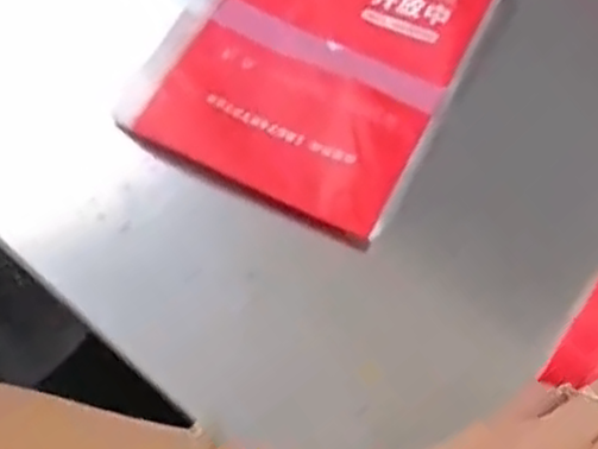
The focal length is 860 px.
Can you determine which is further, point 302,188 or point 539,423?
point 302,188

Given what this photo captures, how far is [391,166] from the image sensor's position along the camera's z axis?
0.381 meters

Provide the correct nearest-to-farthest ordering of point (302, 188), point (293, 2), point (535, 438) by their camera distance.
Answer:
point (535, 438), point (302, 188), point (293, 2)

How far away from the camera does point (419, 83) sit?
0.401 m

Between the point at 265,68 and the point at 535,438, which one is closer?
the point at 535,438

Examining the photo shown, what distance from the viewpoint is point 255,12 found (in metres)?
0.412

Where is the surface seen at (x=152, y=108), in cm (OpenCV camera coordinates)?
(-6.6, -5.3, 39.4)

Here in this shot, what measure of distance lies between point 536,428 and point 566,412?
0.048 feet

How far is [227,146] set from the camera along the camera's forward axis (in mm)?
381

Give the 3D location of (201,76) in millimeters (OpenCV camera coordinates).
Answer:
(-45, -68, 399)

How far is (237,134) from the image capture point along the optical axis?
0.384 metres

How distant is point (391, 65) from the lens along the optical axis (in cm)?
40.9

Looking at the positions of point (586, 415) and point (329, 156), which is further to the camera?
point (329, 156)

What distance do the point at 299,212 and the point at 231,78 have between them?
0.241 feet

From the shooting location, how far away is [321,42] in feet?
1.347

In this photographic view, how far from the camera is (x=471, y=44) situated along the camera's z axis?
411mm

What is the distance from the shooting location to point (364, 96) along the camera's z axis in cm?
39.3

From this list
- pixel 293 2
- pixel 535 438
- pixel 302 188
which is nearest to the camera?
pixel 535 438

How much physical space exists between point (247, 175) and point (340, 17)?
0.099m

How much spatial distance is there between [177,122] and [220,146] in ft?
0.078

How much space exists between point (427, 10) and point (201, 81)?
114 mm

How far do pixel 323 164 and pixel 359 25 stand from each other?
81 millimetres

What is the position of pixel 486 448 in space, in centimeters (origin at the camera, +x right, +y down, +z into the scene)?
(5.9, 7.0, 26.3)
